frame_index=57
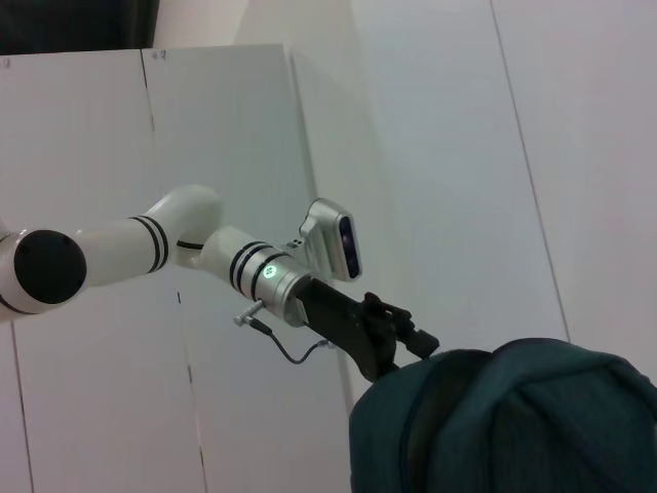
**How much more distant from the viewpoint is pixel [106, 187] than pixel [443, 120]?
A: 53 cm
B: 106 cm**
A

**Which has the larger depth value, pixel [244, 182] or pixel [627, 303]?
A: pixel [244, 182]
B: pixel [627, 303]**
A

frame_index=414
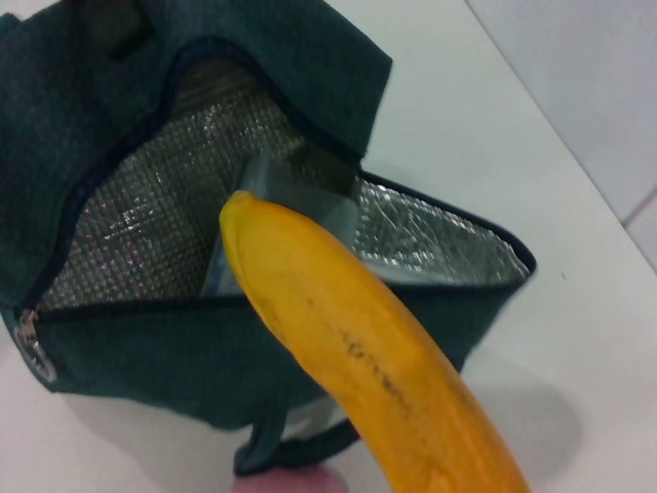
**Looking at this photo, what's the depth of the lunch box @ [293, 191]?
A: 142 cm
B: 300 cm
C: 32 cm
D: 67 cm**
C

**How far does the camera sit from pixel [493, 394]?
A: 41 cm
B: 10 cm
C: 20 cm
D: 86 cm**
A

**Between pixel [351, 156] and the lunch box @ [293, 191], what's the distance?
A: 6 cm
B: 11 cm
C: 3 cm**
A

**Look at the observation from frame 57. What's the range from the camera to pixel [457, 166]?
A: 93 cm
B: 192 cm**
A

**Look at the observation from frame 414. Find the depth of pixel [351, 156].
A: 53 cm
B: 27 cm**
B

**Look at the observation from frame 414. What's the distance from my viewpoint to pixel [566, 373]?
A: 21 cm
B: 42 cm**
B

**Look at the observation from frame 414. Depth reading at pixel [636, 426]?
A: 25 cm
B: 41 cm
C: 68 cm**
B

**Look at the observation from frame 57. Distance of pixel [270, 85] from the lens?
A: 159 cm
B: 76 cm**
A

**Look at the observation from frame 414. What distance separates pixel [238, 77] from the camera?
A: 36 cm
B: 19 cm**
A

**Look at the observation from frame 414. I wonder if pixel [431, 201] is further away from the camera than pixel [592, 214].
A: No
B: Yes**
A

